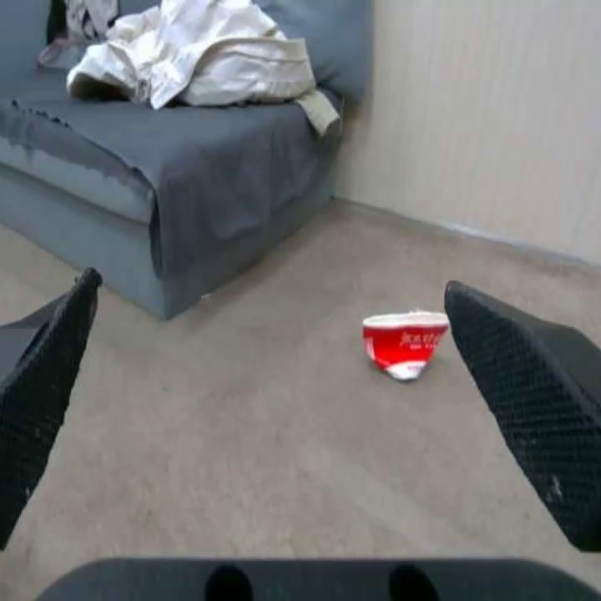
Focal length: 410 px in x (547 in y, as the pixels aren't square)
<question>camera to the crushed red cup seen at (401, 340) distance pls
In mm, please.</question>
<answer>About 705 millimetres.</answer>
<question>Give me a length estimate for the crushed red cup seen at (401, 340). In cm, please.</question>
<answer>About 12.7 centimetres.</answer>
